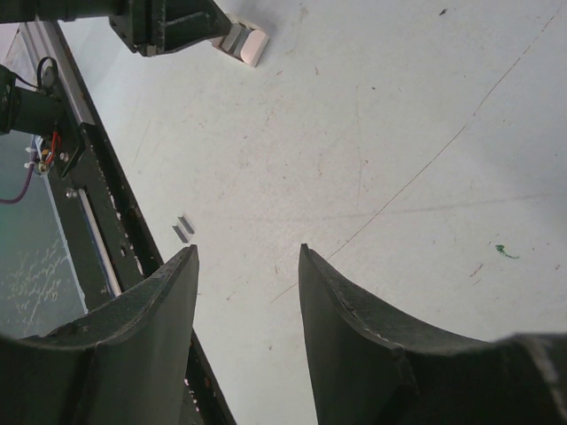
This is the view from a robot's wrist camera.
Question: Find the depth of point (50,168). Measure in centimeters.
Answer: 55.8 cm

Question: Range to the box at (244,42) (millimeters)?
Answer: 345 mm

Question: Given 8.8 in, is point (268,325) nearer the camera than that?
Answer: No

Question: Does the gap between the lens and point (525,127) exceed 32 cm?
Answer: No

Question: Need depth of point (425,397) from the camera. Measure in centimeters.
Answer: 5.2 cm

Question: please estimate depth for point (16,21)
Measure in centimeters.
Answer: 22.3 cm

